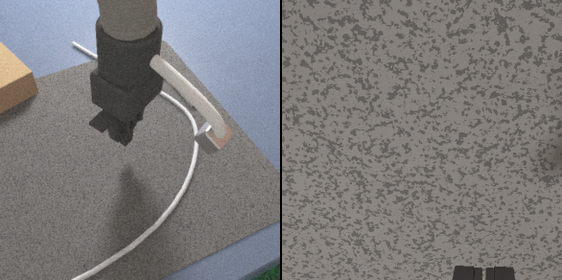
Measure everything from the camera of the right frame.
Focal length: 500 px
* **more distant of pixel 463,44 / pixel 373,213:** pixel 373,213
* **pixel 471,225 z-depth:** 6 inches
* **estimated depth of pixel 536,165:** 6 inches
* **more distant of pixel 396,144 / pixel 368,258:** pixel 368,258
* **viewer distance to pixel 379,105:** 5 inches
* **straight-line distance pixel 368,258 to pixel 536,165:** 3 inches
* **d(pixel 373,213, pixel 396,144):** 1 inch
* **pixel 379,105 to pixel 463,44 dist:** 1 inch
